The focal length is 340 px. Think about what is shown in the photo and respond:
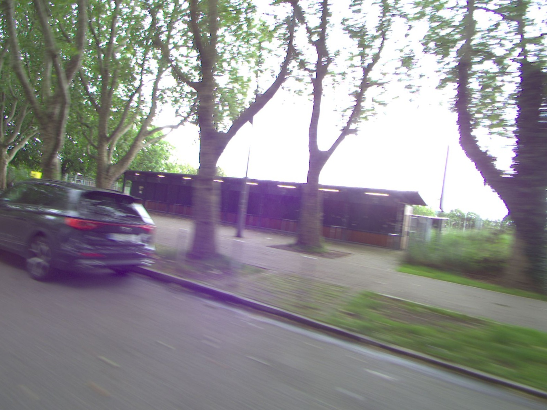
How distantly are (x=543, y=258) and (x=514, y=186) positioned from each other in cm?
226

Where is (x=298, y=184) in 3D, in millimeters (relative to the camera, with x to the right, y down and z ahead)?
(1542, -1233, 21309)

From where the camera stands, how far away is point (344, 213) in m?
22.2

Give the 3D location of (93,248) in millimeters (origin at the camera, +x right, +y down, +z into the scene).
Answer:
(-2899, 670, 5259)

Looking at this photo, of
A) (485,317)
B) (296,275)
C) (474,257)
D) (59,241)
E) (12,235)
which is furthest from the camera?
(474,257)

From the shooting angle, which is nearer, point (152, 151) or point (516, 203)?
point (516, 203)

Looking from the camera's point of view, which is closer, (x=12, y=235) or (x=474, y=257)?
(x=12, y=235)

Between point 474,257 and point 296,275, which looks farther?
point 474,257

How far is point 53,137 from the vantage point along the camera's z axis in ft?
38.0

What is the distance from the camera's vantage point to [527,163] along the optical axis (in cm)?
1085

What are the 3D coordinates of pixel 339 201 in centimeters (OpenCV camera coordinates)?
(402, -20, 2096)

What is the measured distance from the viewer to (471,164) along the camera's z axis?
11705mm

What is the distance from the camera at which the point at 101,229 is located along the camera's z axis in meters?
5.39

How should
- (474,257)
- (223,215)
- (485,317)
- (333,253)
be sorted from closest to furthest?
(485,317)
(474,257)
(333,253)
(223,215)

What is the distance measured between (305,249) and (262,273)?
5.87m

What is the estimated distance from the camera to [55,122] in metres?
11.5

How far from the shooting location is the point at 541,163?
35.4ft

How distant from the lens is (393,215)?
68.2 feet

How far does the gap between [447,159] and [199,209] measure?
11.5m

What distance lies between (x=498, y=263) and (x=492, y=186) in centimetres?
282

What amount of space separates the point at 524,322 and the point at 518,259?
479 cm

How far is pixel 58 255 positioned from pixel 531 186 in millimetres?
12767

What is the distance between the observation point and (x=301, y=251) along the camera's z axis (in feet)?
44.3
